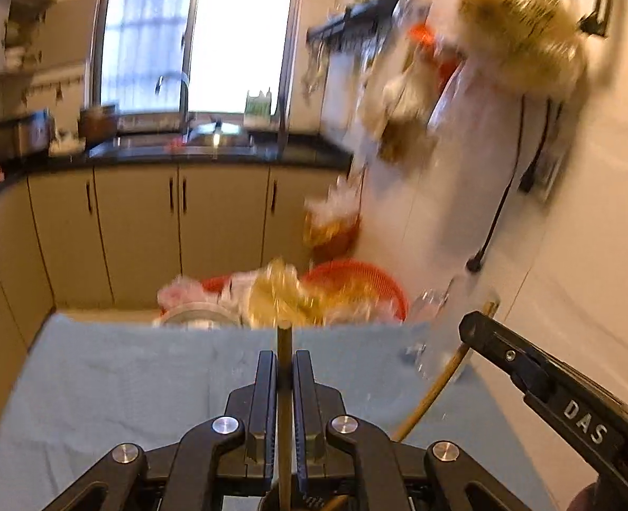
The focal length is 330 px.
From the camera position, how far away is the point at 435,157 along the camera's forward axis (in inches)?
30.91

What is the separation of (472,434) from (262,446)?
421 millimetres

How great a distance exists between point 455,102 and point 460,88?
0.032 metres

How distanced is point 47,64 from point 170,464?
2078 millimetres

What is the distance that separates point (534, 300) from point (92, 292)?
5.555ft

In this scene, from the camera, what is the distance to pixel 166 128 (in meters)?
1.544

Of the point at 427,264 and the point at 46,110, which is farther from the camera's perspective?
the point at 46,110

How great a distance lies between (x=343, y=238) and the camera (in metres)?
1.236

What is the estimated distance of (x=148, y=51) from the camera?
1405 millimetres

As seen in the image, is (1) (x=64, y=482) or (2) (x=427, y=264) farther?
(2) (x=427, y=264)

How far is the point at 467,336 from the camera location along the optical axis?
15.4 centimetres

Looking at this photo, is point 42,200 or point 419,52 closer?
point 419,52

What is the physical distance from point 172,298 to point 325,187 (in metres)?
0.811

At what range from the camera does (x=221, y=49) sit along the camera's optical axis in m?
1.495

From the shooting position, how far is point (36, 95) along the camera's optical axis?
1.151 meters

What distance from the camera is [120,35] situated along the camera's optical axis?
1.295 m

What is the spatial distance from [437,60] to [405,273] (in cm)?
59.6

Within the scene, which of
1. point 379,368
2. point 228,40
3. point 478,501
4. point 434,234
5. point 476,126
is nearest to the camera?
point 478,501

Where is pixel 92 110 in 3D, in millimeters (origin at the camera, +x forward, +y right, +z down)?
(1188, -1045, -730)

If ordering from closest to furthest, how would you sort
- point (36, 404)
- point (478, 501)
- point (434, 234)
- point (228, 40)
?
point (478, 501) → point (36, 404) → point (434, 234) → point (228, 40)

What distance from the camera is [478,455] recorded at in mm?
330

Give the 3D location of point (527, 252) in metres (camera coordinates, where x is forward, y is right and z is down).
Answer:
(0.511, 0.398, -0.013)

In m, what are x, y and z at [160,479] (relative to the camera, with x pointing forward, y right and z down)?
(0.057, -0.035, 0.053)
